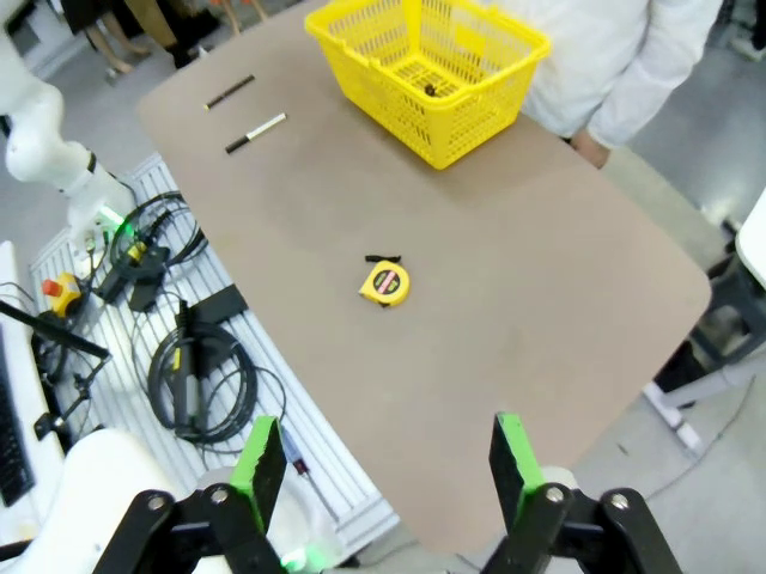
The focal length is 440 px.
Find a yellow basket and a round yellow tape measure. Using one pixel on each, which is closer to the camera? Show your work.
Yellow basket: at (439, 71), depth ~ 78.2 cm
Round yellow tape measure: at (387, 284), depth ~ 62.4 cm
Depths: 62.4 < 78.2
Closer to the camera: round yellow tape measure
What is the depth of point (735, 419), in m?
1.215
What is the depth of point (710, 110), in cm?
157.8
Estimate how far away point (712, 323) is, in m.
1.318
